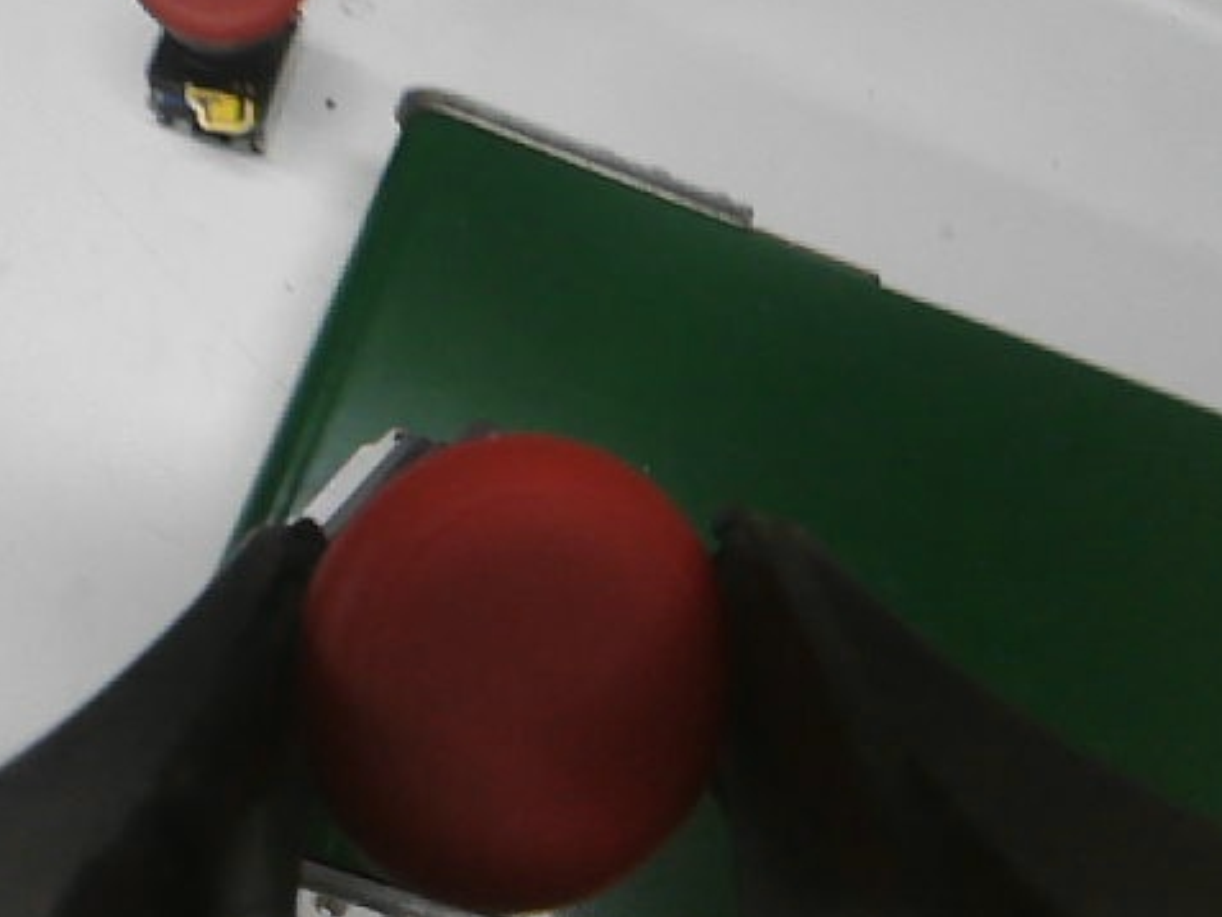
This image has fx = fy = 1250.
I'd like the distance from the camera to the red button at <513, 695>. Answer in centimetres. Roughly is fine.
approximately 10 centimetres
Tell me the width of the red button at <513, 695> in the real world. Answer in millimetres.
approximately 36 millimetres
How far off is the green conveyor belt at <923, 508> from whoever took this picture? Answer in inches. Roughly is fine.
approximately 11 inches
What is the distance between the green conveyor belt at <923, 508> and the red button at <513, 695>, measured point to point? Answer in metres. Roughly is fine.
approximately 0.19 metres
